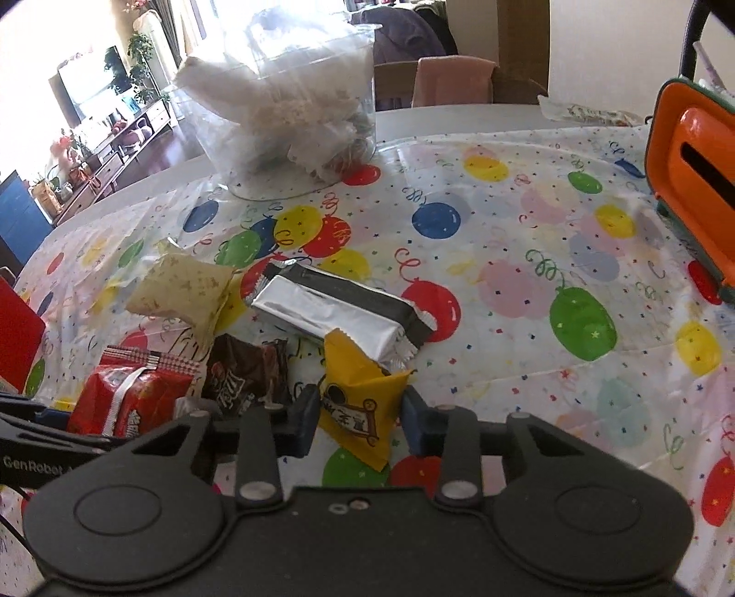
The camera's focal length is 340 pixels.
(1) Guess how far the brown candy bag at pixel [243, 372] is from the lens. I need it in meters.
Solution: 0.166 m
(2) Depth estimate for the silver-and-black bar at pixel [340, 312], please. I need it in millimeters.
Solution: 196 mm
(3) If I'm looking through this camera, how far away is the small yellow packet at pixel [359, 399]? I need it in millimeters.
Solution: 133 mm
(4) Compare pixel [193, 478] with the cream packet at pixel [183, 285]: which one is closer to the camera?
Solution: Pixel [193, 478]
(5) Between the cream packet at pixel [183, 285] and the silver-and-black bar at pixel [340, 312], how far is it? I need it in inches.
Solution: 4.2 in
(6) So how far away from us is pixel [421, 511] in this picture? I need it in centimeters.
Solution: 5.2 cm
